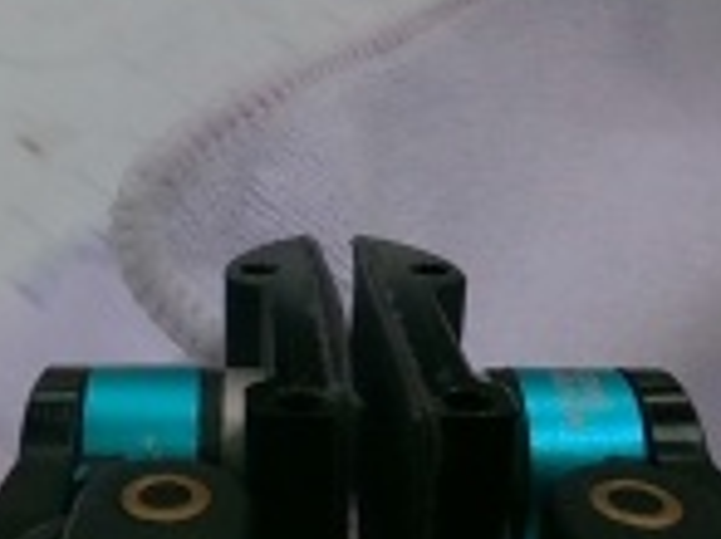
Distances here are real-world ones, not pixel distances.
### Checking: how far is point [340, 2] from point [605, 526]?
26.7 cm.

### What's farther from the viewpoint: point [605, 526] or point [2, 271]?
Point [2, 271].

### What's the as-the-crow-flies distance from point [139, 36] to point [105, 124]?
4.0 cm.

